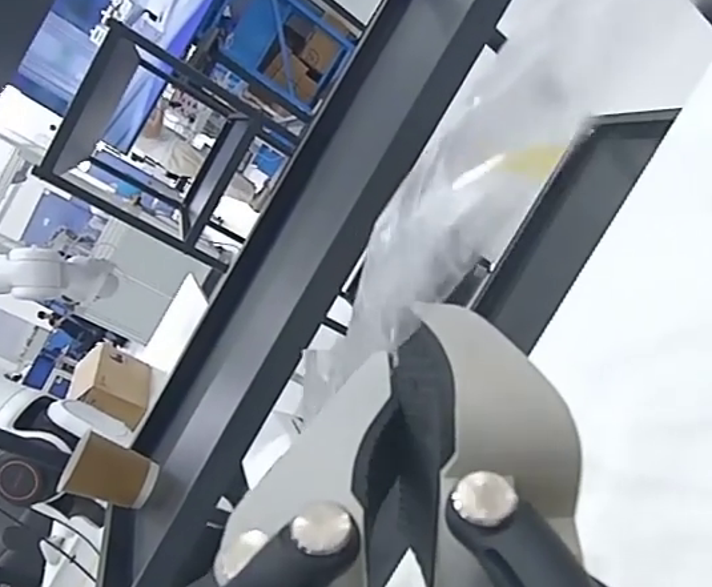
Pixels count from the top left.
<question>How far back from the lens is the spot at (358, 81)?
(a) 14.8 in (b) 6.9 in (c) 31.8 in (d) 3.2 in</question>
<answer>(c) 31.8 in</answer>
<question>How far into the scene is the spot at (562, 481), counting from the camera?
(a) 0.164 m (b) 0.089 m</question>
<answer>(b) 0.089 m</answer>
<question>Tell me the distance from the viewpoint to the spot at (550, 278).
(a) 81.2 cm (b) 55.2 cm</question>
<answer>(a) 81.2 cm</answer>
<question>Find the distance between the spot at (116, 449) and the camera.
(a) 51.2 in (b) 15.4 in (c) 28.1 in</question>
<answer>(c) 28.1 in</answer>
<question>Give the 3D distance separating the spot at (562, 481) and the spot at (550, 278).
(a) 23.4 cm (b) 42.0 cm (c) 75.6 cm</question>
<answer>(c) 75.6 cm</answer>
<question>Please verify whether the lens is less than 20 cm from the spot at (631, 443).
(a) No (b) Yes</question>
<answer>(a) No</answer>
